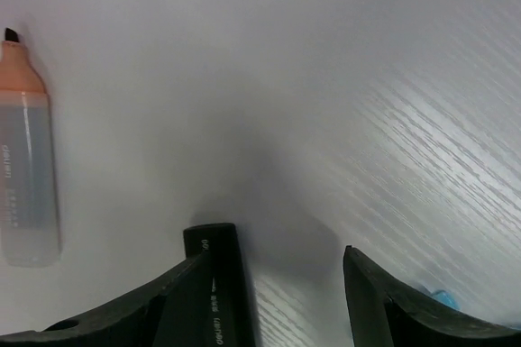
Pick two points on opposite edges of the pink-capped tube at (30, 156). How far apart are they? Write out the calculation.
Physical span ~ 9.6 cm
Endpoints: (30, 61), (30, 267)
Apparent span = 267 - 61 = 206 px
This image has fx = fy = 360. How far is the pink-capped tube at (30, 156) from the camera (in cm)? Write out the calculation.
Depth = focal length * physical span / apparent span = 360 * 9.6 / 206 = 16.8 cm
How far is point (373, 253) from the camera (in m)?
0.158
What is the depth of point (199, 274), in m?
0.124
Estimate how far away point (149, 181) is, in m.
0.161
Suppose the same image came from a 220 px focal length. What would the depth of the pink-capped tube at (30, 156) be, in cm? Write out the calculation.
Depth = focal length * physical span / apparent span = 220 * 9.6 / 206 = 10.3 cm
